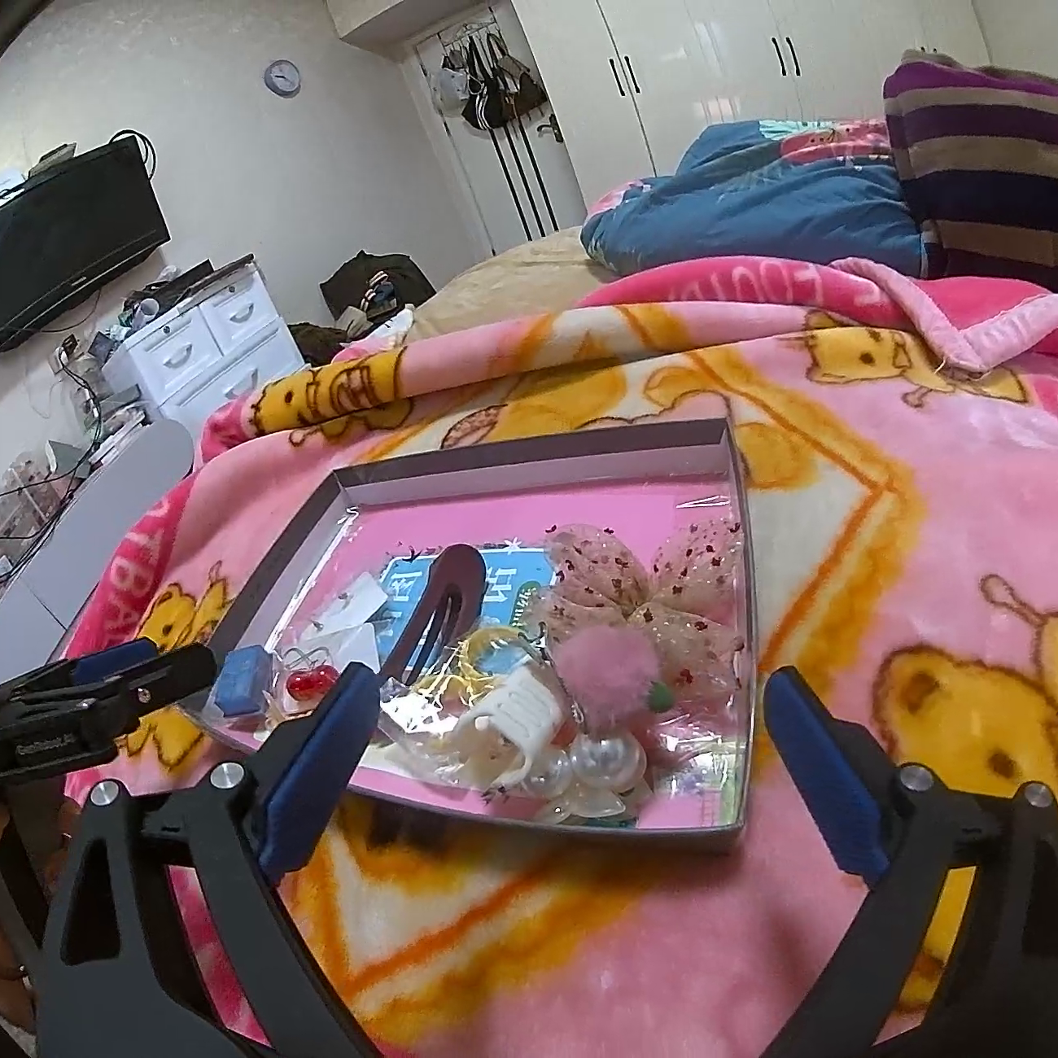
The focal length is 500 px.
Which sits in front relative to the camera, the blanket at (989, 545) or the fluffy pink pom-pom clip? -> The fluffy pink pom-pom clip.
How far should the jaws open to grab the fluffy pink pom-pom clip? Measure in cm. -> 3.1 cm.
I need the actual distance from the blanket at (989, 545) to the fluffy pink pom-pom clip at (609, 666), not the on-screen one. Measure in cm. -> 21.1 cm.
